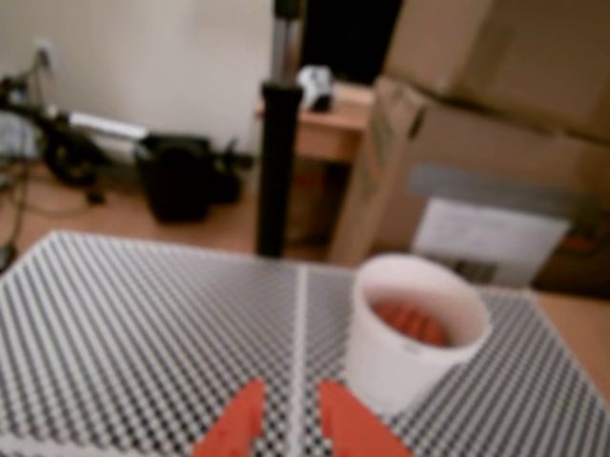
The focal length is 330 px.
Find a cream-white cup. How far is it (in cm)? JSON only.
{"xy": [393, 368], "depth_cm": 21.7}
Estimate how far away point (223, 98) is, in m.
1.02
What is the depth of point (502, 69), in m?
0.41
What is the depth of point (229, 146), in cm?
109.7
